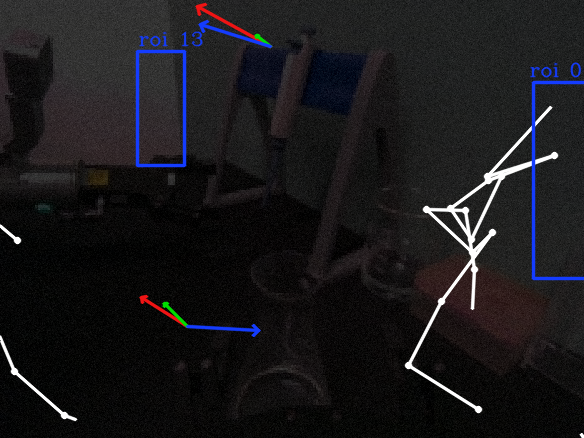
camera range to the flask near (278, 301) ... 21 cm.
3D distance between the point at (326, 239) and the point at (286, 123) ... 16 cm.
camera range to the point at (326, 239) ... 43 cm.
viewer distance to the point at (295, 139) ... 67 cm.
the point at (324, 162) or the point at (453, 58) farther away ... The point at (324, 162).
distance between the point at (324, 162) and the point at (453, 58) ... 27 cm.
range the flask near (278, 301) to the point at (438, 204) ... 29 cm.
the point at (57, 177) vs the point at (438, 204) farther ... The point at (438, 204).
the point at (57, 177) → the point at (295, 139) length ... 41 cm.
